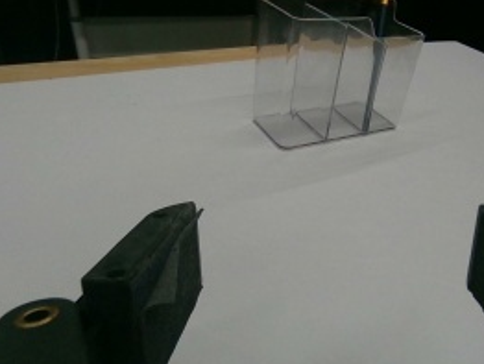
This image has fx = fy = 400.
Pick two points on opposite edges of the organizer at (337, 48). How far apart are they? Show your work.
Physical size ≈ 13.5 cm
Edge pixels: (256, 71), (413, 74)
Size in pixels = √((413 − 256)² + (74 − 71)²) = 157 px
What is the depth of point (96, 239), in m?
0.230
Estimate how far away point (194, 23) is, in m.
1.669
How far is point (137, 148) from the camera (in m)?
0.307
